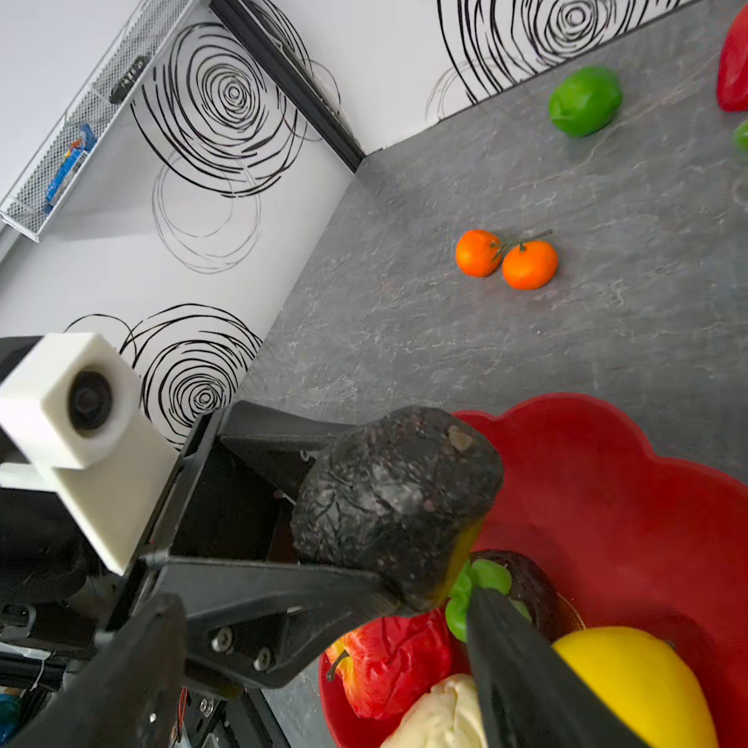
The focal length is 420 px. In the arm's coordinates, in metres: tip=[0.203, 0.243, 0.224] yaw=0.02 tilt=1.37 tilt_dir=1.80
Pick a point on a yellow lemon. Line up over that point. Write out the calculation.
Yellow lemon: pixel (634, 671)
Spot straight below the gripper: (639, 727)
Gap right in the image ≈ 0.020 m
Gap up in the image ≈ 0.009 m
Image right, in the arm's axes = (cos(yaw), sin(yaw)) = (cos(0.02), sin(0.02)) = (1.000, 0.020)
Image up, in the arm's axes = (-sin(yaw), cos(yaw)) = (-0.020, 1.000)
Move = gap right * image right + gap up * image up = 0.020 * (1.000, 0.020) + 0.009 * (-0.020, 1.000) = (0.020, 0.009) m
Target = tip + move = (0.203, 0.243) + (0.020, 0.009) = (0.223, 0.252) m
Distance to move = sqrt(0.020^2 + 0.009^2) = 0.022 m
Lined up already (within 0.02 m)? 0.022 >= 0.02, so no
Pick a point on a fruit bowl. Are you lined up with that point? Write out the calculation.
Fruit bowl: pixel (671, 554)
Spot straight below the gripper: (639, 727)
Gap right in the image ≈ 0.049 m
Gap up in the image ≈ 0.056 m
Image right, in the arm's axes = (cos(yaw), sin(yaw)) = (cos(0.02), sin(0.02)) = (1.000, 0.020)
Image up, in the arm's axes = (-sin(yaw), cos(yaw)) = (-0.020, 1.000)
Move = gap right * image right + gap up * image up = 0.049 * (1.000, 0.020) + 0.056 * (-0.020, 1.000) = (0.048, 0.057) m
Target = tip + move = (0.203, 0.243) + (0.048, 0.057) = (0.251, 0.300) m
Distance to move = sqrt(0.048^2 + 0.057^2) = 0.075 m
Lined up (within 0.02 m)? 0.075 >= 0.02, so no
